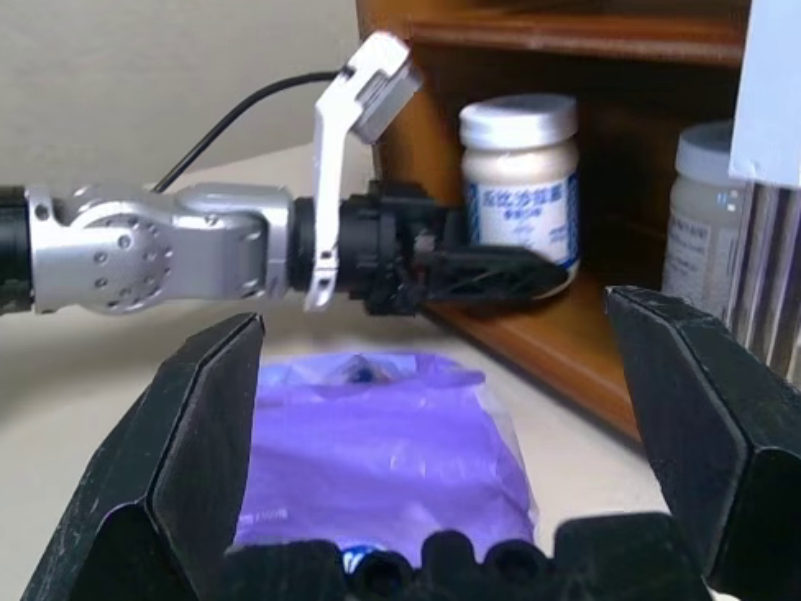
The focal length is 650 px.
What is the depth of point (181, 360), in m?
0.09
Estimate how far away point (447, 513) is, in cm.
17.6
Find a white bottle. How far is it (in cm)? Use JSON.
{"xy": [519, 160], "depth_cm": 29.3}
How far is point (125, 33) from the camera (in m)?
0.88
